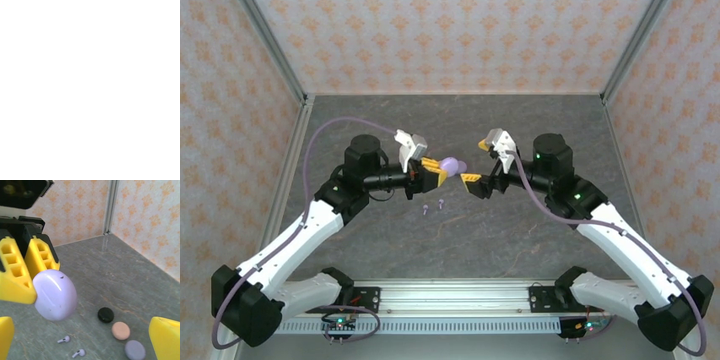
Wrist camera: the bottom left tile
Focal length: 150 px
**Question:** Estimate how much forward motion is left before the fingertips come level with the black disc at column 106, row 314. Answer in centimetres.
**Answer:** about 26.4 centimetres

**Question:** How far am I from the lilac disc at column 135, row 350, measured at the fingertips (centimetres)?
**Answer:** about 34.5 centimetres

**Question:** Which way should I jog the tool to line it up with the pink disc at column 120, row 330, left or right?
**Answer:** right

